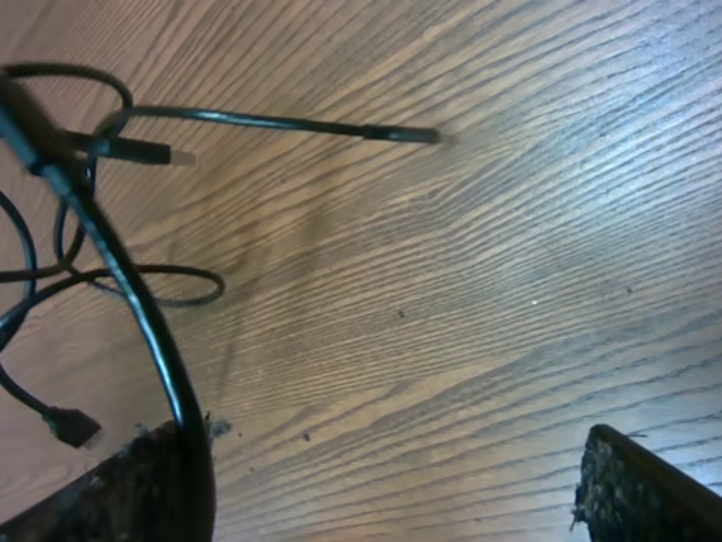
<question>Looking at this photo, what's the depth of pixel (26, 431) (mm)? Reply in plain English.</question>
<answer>Pixel (26, 431) appears at a camera distance of 575mm.</answer>
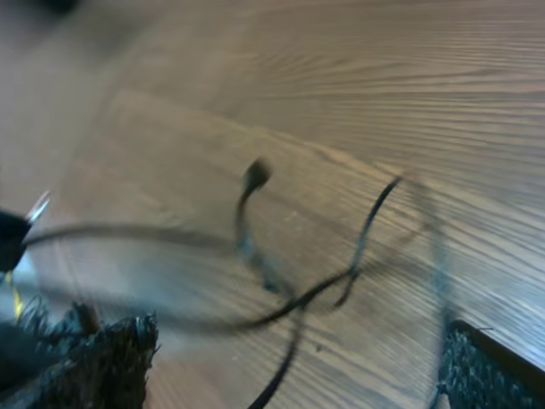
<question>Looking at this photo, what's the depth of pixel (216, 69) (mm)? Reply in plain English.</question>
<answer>Pixel (216, 69) appears at a camera distance of 652mm.</answer>
